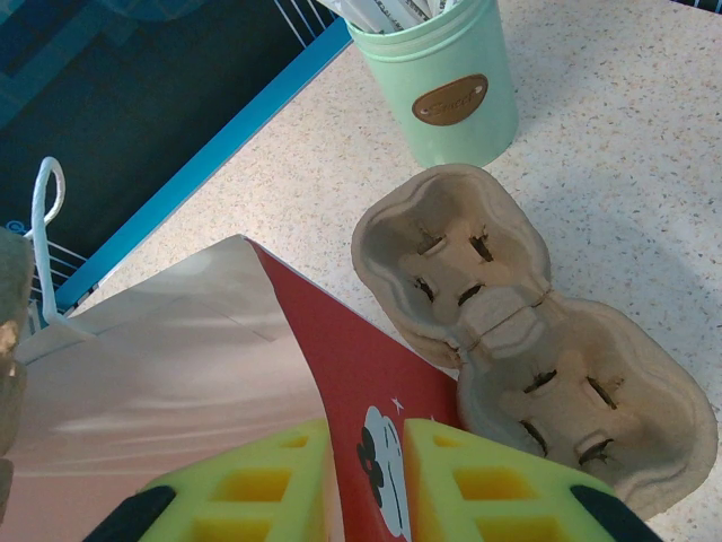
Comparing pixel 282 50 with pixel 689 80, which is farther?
pixel 282 50

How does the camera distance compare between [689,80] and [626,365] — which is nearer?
[626,365]

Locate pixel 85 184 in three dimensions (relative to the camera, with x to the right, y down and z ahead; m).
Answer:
(-0.352, -0.115, 0.555)

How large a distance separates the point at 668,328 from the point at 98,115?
60.5 centimetres

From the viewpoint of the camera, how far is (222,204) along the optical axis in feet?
1.743

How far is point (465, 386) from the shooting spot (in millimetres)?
236

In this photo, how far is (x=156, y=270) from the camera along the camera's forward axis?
53.1 centimetres

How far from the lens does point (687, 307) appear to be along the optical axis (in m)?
0.293

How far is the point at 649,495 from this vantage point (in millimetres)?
194

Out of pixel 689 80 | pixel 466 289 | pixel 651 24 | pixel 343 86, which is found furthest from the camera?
pixel 343 86

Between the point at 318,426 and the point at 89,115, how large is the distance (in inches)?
22.42

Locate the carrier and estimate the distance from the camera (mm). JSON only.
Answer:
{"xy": [519, 328], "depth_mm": 239}

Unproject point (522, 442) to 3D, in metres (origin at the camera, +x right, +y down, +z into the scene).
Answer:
(0.085, 0.089, 0.234)

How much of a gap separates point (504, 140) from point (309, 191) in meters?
0.206

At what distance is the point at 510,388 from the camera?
0.259 m

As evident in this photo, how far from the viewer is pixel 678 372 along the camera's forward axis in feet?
0.681

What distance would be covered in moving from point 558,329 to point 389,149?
0.911ft

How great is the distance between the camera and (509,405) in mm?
260
